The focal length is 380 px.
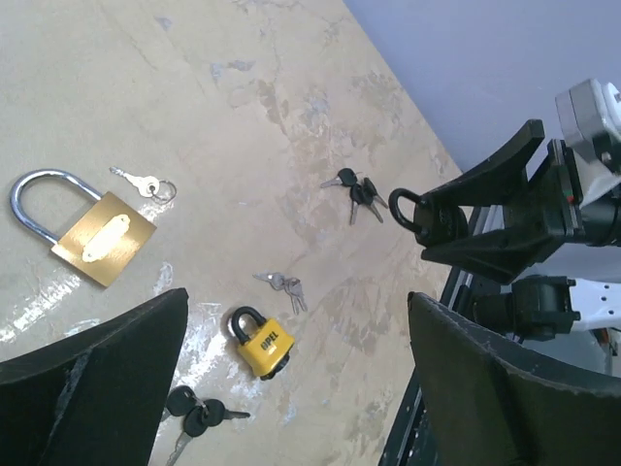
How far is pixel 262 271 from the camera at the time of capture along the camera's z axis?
408mm

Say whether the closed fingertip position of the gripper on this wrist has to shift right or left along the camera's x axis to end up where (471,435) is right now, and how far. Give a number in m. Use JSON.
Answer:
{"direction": "right", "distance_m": 0.045}

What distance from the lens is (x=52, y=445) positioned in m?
0.070

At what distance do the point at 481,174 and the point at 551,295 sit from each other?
0.969 feet

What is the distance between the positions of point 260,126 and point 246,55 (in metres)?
0.096

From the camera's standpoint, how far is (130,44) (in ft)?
1.237

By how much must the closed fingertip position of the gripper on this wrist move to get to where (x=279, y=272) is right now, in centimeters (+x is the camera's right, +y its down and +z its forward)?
(-3.3, 1.6, 27.3)

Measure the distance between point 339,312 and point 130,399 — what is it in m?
0.372

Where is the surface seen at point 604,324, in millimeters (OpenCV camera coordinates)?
(375, 115, 487)

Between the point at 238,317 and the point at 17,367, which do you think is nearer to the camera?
the point at 17,367

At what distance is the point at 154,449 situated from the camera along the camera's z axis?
304 millimetres

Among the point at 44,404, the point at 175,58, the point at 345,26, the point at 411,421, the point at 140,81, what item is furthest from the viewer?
the point at 345,26

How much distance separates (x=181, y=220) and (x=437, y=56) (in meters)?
0.553

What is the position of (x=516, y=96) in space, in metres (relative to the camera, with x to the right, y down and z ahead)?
(0.348, -0.243, 0.652)

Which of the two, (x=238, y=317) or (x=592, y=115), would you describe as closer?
(x=592, y=115)

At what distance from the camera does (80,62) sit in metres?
0.342

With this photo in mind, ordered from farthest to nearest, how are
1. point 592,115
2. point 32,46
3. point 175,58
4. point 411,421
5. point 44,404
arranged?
1. point 411,421
2. point 175,58
3. point 32,46
4. point 592,115
5. point 44,404

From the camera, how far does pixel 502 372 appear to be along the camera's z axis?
7.5cm

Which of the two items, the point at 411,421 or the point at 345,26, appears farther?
the point at 345,26

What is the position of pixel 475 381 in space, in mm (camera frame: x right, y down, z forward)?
(37, 33, 86)

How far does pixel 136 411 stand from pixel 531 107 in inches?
29.35

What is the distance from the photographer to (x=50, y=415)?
0.069 m

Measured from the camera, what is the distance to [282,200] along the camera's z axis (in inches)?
17.67

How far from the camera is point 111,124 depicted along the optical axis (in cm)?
34.6

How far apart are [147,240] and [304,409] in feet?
0.768

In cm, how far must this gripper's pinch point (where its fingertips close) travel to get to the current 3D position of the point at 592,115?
21.4

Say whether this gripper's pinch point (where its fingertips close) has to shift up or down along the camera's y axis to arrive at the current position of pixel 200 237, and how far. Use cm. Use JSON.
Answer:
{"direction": "up", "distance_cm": 2.3}
